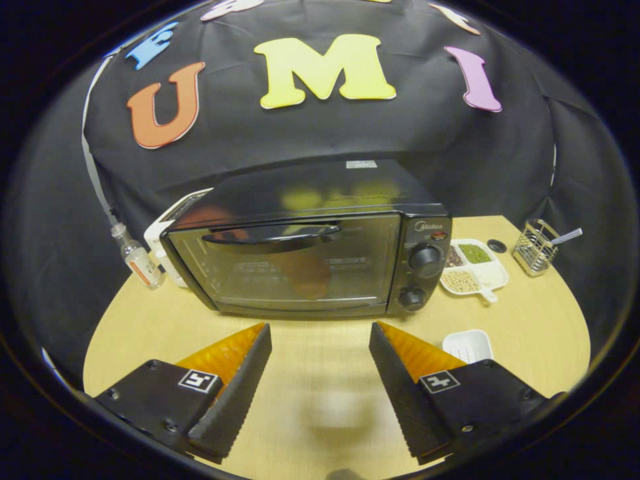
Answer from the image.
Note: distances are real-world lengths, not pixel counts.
So how far is the spot at (351,137) from the spot at (253,141)?
Around 26.0cm.
Distance of the spot at (419,373) from camera < 3.5cm?
No.
What's the spatial distance between the spot at (349,255) and the spot at (478,334)?
Around 21.7cm.
